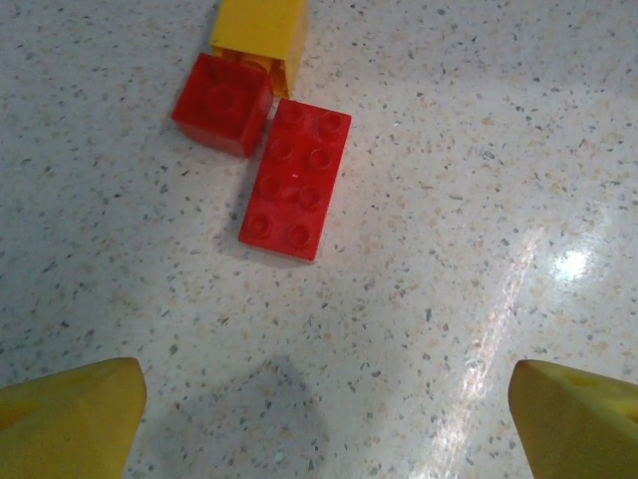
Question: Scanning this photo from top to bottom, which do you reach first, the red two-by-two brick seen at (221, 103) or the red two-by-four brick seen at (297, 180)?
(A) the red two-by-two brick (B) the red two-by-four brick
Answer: (A) the red two-by-two brick

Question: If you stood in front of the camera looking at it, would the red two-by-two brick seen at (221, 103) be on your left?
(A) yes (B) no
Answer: (B) no

